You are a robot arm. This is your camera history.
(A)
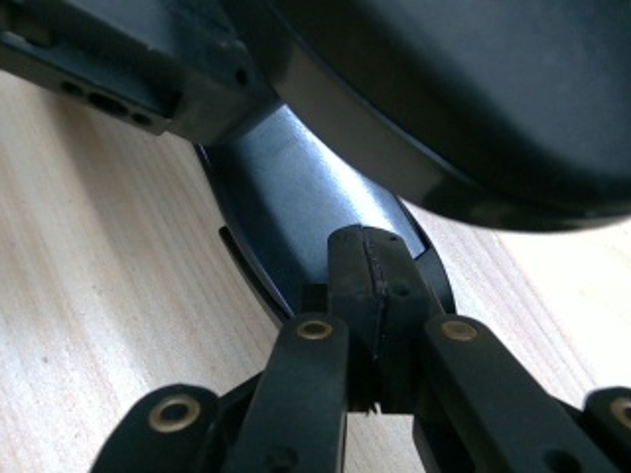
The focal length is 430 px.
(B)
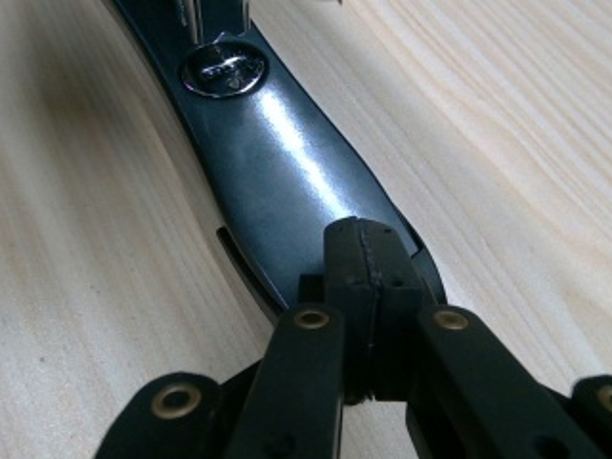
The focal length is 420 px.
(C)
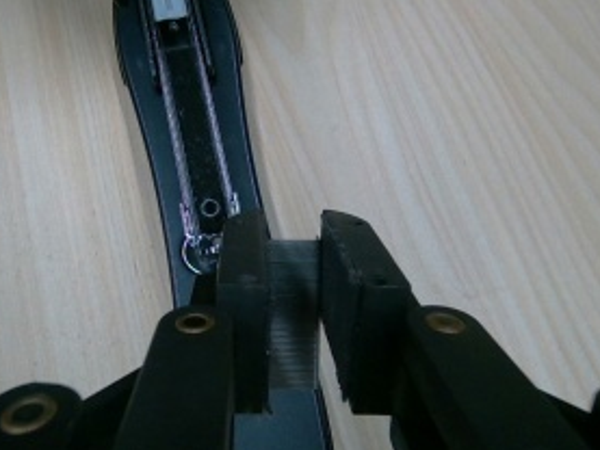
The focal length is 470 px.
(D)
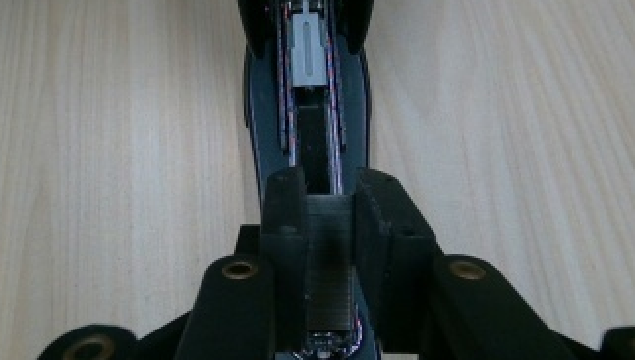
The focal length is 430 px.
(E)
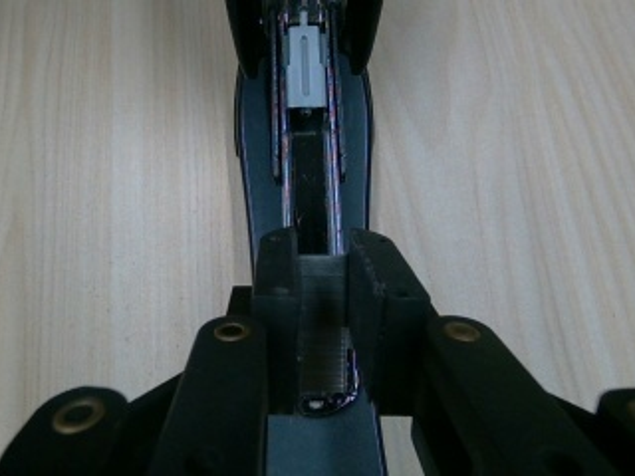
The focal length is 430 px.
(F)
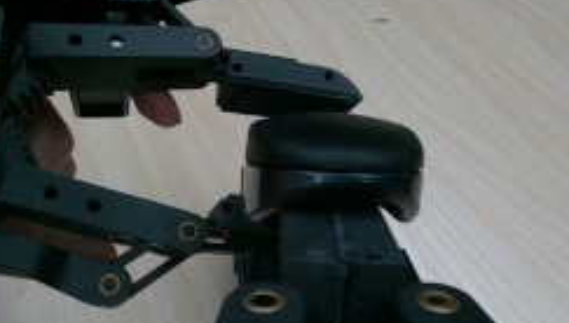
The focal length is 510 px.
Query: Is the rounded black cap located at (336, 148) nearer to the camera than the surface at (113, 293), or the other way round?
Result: The rounded black cap located at (336, 148).
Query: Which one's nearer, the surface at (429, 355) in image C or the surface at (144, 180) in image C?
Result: The surface at (429, 355) in image C.
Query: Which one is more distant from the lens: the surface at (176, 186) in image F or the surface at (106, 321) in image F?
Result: The surface at (176, 186) in image F.
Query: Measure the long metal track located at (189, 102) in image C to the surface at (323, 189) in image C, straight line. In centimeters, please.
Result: 7 centimetres.
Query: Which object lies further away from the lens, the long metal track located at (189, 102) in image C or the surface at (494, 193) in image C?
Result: The surface at (494, 193) in image C.
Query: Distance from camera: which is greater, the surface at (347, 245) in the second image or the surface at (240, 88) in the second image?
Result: The surface at (240, 88) in the second image.
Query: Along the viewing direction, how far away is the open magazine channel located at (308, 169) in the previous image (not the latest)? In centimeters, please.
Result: 13 centimetres.
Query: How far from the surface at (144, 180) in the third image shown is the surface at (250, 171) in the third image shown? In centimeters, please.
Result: 5 centimetres.
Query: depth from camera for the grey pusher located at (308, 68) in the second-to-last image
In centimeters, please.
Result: 14 centimetres.
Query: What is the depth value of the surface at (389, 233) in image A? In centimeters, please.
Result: 10 centimetres.
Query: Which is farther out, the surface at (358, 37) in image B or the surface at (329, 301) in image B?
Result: The surface at (358, 37) in image B.
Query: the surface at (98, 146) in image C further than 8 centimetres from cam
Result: Yes.
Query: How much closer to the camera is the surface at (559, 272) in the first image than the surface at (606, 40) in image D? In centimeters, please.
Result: 6 centimetres.
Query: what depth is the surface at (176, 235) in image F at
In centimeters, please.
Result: 14 centimetres.
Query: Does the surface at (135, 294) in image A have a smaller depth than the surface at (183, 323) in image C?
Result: No.
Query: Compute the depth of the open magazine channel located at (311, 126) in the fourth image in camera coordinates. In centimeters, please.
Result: 15 centimetres.
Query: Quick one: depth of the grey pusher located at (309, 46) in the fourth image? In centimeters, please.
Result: 15 centimetres.
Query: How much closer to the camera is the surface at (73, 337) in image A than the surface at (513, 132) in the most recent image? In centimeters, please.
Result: 26 centimetres.
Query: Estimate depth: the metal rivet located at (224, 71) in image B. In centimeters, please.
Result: 14 centimetres.
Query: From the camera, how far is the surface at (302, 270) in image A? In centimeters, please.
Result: 10 centimetres.
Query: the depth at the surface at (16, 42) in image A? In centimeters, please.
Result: 7 centimetres.
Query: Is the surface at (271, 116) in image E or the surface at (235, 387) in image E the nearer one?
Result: The surface at (235, 387) in image E.
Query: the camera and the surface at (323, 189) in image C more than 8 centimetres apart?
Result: Yes.
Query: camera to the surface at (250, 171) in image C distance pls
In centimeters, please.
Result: 18 centimetres.
